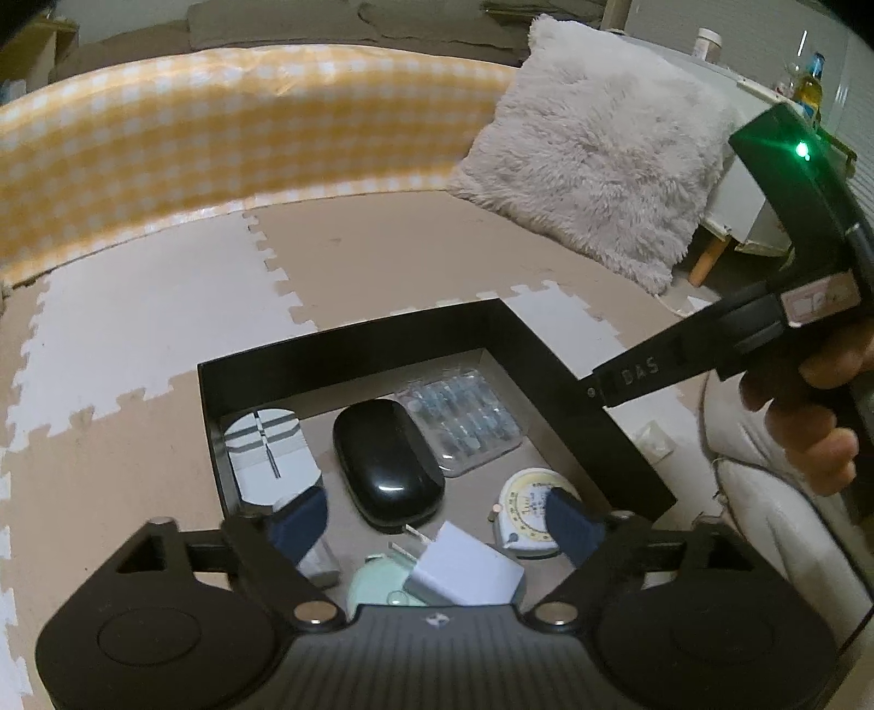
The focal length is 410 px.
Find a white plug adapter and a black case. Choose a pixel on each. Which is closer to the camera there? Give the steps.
White plug adapter: at (464, 570), depth ≈ 17.4 cm
Black case: at (384, 462), depth ≈ 21.5 cm
Compare the depths: 17.4 < 21.5
Answer: white plug adapter
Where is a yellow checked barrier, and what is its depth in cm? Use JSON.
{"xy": [218, 142], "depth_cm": 35.9}
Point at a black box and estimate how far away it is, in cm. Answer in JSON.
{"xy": [535, 371], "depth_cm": 26.0}
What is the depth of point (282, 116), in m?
0.37
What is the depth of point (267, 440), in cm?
22.2
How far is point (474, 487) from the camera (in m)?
0.25
